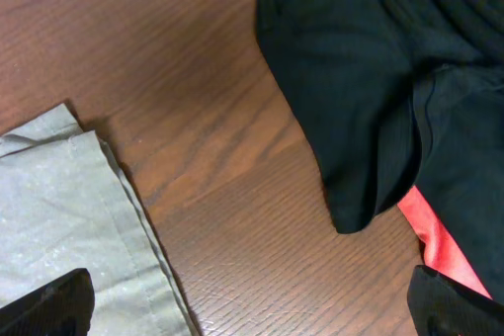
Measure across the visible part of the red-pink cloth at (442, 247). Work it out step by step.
Physical size ≈ 2.8 cm
Opposite edges: (424, 260), (454, 240)
Size in pixels = sqrt((454 - 424)^2 + (260 - 240)^2) = 36 px
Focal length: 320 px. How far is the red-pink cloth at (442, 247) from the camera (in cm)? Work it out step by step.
Depth = focal length * physical size / size in pixels = 320 * 2.8 / 36 = 24.9 cm
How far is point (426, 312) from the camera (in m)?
0.087
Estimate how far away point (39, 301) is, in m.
0.072
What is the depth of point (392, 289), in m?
0.250
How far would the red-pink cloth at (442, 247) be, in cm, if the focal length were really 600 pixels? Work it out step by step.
Depth = focal length * physical size / size in pixels = 600 * 2.8 / 36 = 46.7 cm
